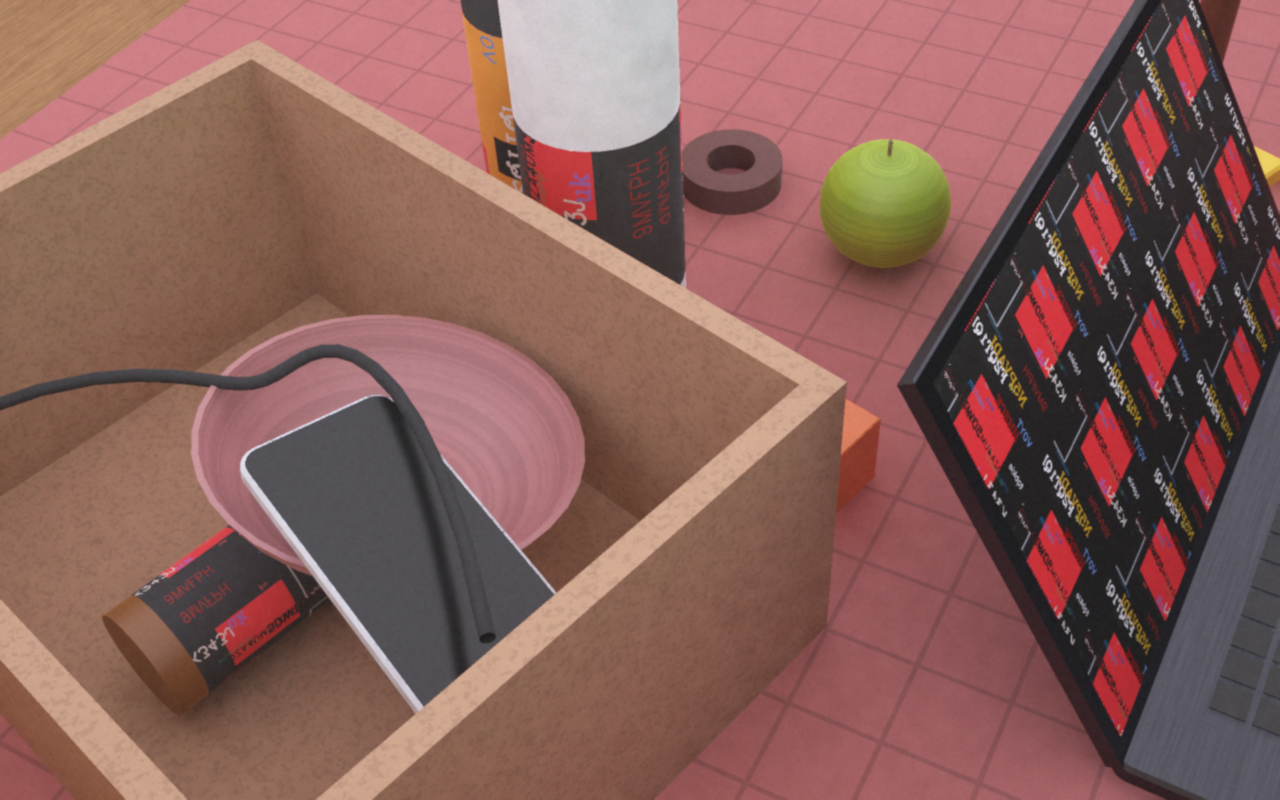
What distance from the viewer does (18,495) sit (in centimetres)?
77.7

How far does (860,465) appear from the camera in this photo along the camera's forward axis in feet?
2.42

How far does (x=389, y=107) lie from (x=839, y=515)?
48.0 cm

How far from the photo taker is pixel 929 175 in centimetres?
83.4

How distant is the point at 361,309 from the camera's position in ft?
2.78

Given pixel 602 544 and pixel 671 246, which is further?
pixel 671 246

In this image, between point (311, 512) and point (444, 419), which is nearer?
point (311, 512)

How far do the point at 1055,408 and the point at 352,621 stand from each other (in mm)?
306

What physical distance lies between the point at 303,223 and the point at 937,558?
0.41 meters

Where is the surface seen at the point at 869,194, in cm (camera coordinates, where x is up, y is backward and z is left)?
(11.9, -82.9, -13.3)

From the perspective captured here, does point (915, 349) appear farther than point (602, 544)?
Yes

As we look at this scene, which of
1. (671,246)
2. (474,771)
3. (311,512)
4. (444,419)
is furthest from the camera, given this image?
(671,246)

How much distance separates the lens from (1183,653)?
664mm

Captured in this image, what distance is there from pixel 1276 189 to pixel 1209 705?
0.41 meters

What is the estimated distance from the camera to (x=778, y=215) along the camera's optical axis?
0.92 metres

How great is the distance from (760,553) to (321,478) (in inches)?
7.46

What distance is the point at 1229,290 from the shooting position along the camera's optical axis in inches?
29.61

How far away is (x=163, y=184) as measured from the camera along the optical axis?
75.9 centimetres

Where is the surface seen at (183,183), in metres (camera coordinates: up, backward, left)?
(0.116, -0.768, 0.245)

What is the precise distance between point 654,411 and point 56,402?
34.0 centimetres

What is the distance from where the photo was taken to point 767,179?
914mm

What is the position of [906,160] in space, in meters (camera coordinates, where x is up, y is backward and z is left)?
(0.140, -0.836, -0.156)

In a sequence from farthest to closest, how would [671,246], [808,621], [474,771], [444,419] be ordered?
1. [671,246]
2. [444,419]
3. [808,621]
4. [474,771]
